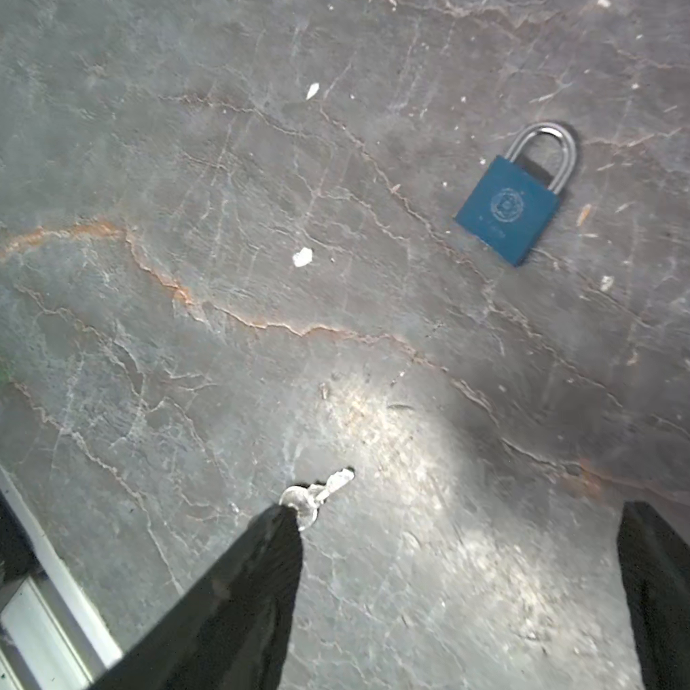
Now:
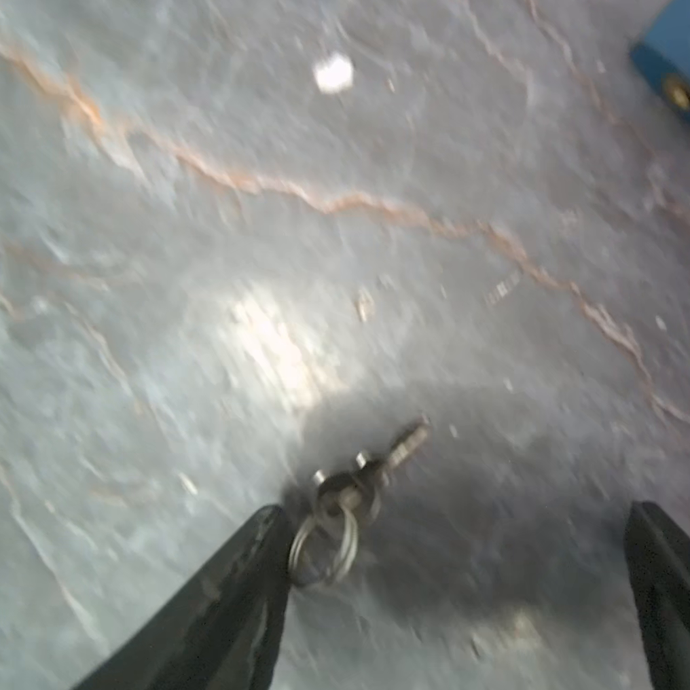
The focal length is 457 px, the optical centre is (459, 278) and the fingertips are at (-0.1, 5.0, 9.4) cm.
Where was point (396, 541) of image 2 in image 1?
[351, 543]
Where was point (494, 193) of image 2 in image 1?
[392, 314]
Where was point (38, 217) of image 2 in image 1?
[161, 355]
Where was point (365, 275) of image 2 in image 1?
[324, 371]
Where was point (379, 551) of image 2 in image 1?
[342, 550]
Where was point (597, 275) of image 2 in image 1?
[458, 359]
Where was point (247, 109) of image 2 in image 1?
[260, 282]
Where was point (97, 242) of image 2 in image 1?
[188, 366]
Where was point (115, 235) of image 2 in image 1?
[197, 361]
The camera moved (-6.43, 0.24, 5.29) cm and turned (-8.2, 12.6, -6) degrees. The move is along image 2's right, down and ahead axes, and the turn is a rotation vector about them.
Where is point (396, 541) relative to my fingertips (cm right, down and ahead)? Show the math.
Same point in image 1: (351, 543)
Lens distortion: small
With the camera's turn undone = (351, 543) rotated by (8.2, -12.6, 6) degrees = (224, 462)
Shift in x = 224 - 396 = -172 px
Pixels from centre = 224 - 459 = -235 px
Depth = (focal length · move right - pixels from centre · move ahead) / shift = (457 · (-6.43) - (-235) · 5.29) / (-172) = (-2938.51 - (-1243.15)) / (-172) = -1695.36 / (-172) = 9.9 cm
Right of the camera ≈ -1.4 cm
Down from the camera ≈ 5.3 cm
Offset = (right, down, depth) - fingertips = (-1.4, 5.3, 9.9) - (-0.1, 5.0, 9.4) = (-1.3, 0.3, 0.5) cm
Would the fingertips close on that exact spot? yes
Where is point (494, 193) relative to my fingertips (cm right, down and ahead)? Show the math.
Same point in image 1: (392, 314)
Lens distortion: small
With the camera's turn undone = (392, 314) rotated by (8.2, -12.6, 6) degrees = (284, 235)
Shift in x = 284 - 494 = -210 px
Pixels from centre = 284 - 459 = -175 px
Depth = (focal length · move right - pixels from centre · move ahead) / shift = (457 · (-6.43) - (-175) · 5.29) / (-210) = (-2938.51 - (-925.75)) / (-210) = -2012.76 / (-210) = 9.6 cm
Right of the camera = (x - centre x) · depth / focal length = (494 - 459) · 9.6 / 457 = 0.7 cm
Down from the camera = (y - centre y) · depth / focal length = (193 - 278) · 9.6 / 457 = -1.8 cm
Offset = (right, down, depth) - fingertips = (0.7, -1.8, 9.6) - (-0.1, 5.0, 9.4) = (0.8, -6.8, 0.2) cm
Would the fingertips close on that exact spot? no
